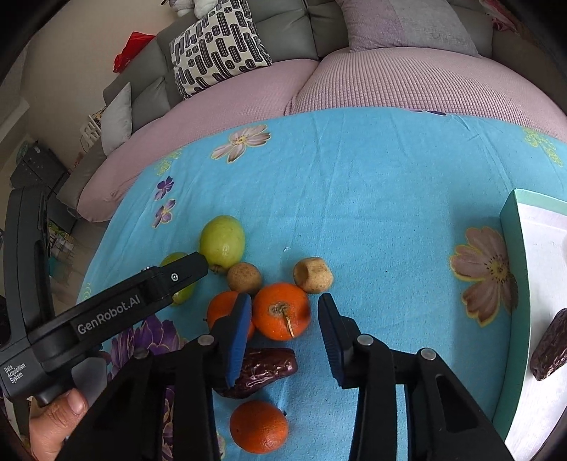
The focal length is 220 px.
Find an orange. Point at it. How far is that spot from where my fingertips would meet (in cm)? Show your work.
Where the fingertips would meet: pixel (284, 303), depth ≈ 12.9 cm
Orange: pixel (280, 306), depth ≈ 11.7 cm
Ahead = object depth - fingertip depth = 11.7 - 12.9 = -1.2 cm
Right of the fingertips ≈ -0.2 cm
Down from the fingertips ≈ -0.2 cm
Straight-line distance = √(ahead² + right² + down²) = √((-1.2)² + (-0.2)² + (-0.2)²) = 1.2 cm
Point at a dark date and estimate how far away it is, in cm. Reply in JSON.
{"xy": [266, 365], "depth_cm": 10.8}
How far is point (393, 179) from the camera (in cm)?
15.9
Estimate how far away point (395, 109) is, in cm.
20.3
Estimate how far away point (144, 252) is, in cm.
23.2
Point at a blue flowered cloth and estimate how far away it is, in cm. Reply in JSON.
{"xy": [396, 195], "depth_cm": 15.1}
